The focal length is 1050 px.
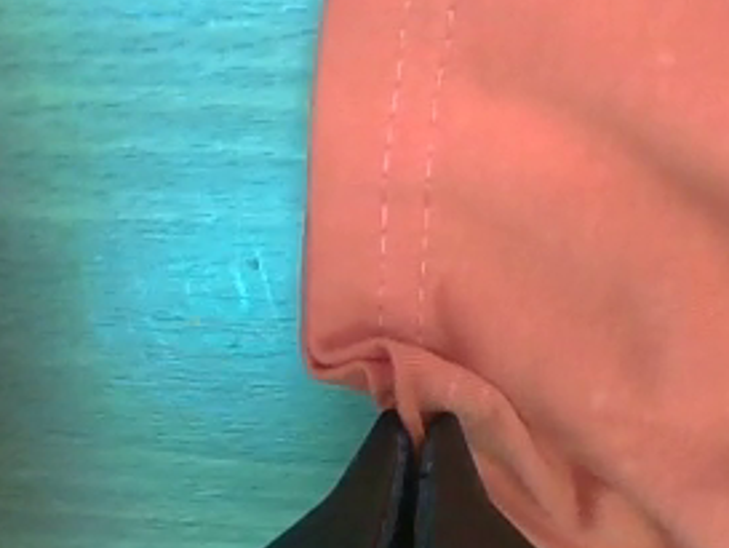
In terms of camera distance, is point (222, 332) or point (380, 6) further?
point (222, 332)

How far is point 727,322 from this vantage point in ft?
0.463

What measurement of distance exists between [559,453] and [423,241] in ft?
0.126

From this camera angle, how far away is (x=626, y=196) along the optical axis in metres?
0.139

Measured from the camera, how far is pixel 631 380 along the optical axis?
0.145 meters

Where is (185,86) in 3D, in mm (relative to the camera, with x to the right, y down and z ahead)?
(-24, -25, 145)

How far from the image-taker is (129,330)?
158 mm

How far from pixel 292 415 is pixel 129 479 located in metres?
0.029

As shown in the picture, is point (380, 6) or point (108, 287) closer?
point (380, 6)

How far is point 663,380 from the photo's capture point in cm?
14.5

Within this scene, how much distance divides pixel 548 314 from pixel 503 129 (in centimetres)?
2.6

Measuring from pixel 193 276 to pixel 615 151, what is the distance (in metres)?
0.063

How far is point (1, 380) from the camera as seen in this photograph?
16.4cm

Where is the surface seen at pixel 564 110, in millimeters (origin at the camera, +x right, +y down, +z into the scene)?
(27, -21, 137)

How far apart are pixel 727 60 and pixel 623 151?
0.057 ft

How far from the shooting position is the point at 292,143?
146 mm

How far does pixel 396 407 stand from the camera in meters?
0.147

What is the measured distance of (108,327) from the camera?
15.9cm

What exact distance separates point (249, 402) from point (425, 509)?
5.9cm

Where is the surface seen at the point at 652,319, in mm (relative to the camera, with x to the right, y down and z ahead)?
(40, 6, 143)
